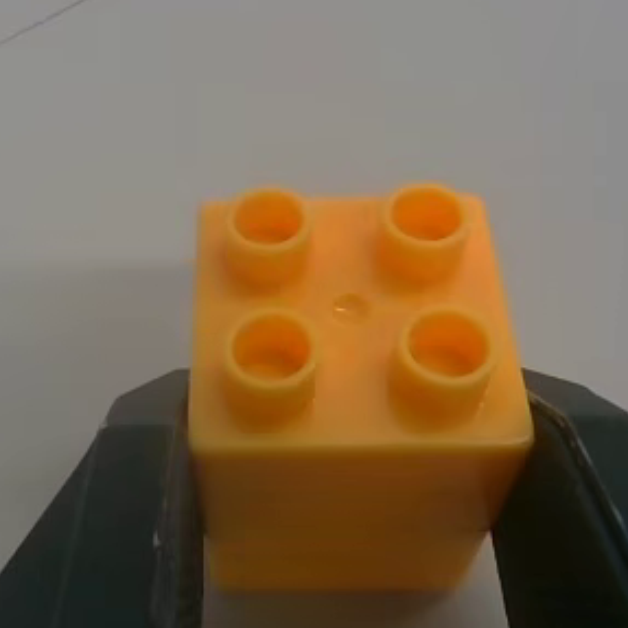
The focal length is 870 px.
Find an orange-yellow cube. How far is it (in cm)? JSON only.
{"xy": [359, 421], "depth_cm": 7.7}
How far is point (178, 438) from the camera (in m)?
0.077
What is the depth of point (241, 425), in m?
0.077
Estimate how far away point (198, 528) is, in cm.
8.3
